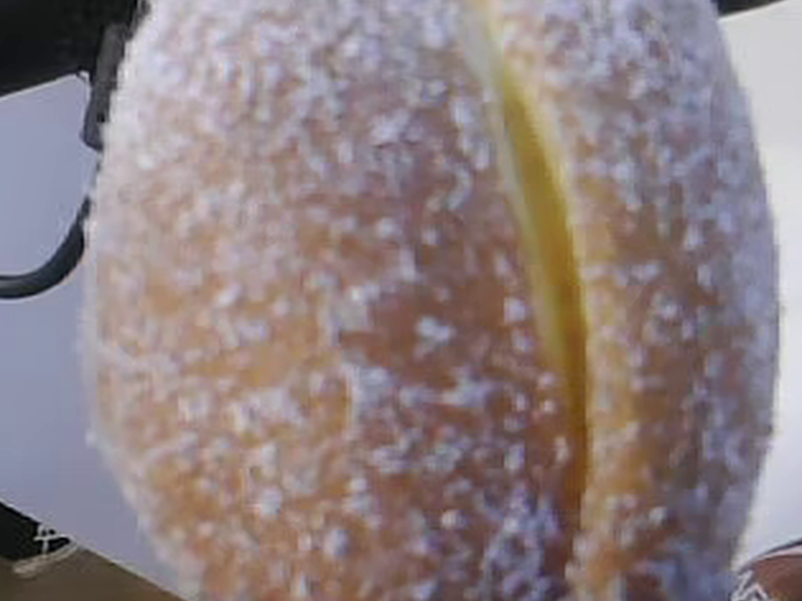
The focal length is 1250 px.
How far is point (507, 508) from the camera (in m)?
0.082
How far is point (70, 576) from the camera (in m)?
2.811
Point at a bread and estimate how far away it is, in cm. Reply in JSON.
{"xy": [431, 266], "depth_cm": 8.2}
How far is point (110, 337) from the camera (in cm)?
9.1
